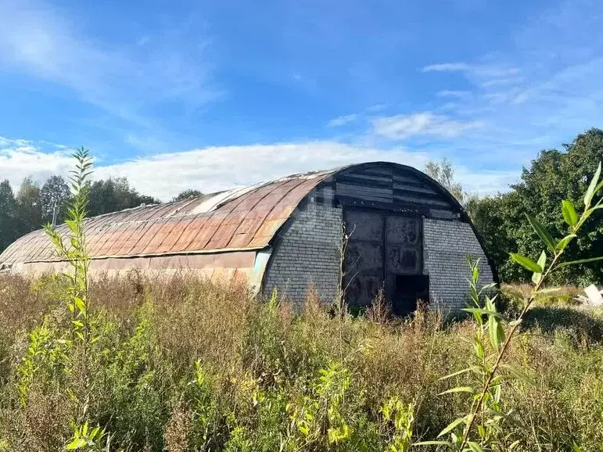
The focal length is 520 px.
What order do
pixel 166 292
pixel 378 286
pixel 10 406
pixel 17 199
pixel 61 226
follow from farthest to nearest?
pixel 17 199, pixel 61 226, pixel 378 286, pixel 166 292, pixel 10 406

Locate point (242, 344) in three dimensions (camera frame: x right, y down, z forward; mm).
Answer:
(-582, 1150, 5077)

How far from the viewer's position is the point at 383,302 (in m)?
13.6

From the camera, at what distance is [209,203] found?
16.8 metres

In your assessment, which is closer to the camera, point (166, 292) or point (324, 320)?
point (324, 320)

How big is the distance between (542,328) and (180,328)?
10059 mm

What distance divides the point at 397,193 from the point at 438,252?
2.24 meters

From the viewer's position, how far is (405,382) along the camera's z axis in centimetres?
447

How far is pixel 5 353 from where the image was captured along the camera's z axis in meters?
4.36

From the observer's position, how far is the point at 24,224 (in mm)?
49246

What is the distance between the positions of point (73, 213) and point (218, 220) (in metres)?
11.2

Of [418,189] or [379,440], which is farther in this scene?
[418,189]

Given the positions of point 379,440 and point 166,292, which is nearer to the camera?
point 379,440

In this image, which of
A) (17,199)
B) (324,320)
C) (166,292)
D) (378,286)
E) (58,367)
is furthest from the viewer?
(17,199)

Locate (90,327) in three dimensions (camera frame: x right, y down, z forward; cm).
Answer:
(-156, 75, 377)

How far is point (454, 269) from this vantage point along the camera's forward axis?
635 inches

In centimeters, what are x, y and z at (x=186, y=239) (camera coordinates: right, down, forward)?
(-334, 40, 1491)

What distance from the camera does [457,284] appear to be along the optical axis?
16174 mm

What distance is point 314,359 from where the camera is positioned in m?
4.91

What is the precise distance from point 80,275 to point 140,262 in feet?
43.4

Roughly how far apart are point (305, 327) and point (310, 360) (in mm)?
1743

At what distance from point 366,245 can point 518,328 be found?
1250 centimetres

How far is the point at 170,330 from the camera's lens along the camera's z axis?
5.35m
